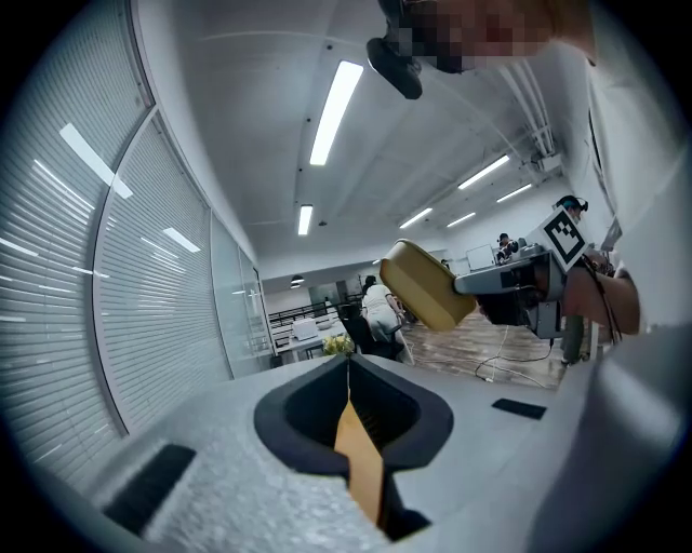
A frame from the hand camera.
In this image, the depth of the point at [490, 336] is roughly 209 centimetres.
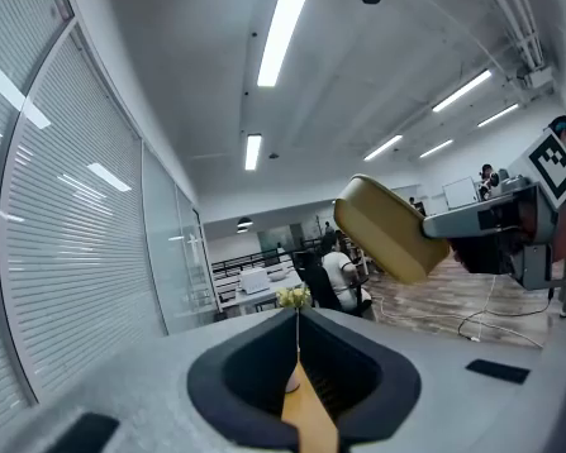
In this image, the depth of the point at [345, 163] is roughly 560 centimetres.
